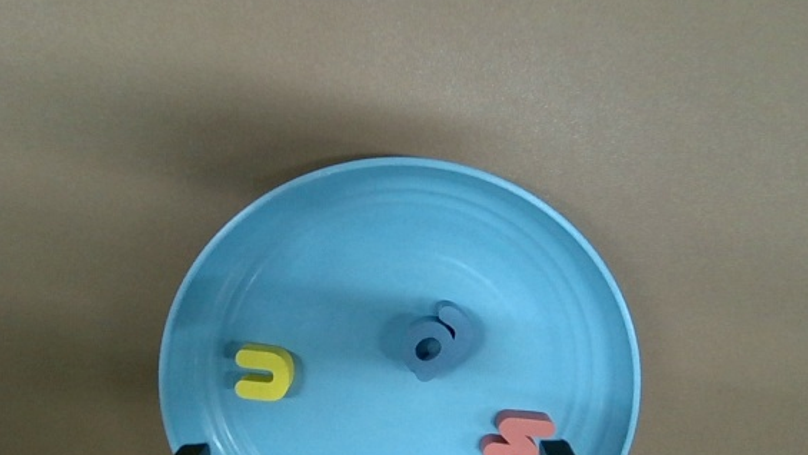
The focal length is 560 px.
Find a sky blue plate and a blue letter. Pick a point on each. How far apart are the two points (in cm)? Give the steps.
Sky blue plate: at (382, 231), depth ≈ 23.0 cm
Blue letter: at (436, 339), depth ≈ 23.5 cm
Offset across the image ≈ 5.1 cm
Depth offset = 23.5 − 23.0 = 0.5 cm
Total distance = √(offset across the image² + depth offset²) = √(5.1² + 0.5²) = 5.1 cm
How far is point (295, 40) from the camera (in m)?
0.222
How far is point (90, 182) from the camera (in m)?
0.234
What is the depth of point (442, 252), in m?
0.233
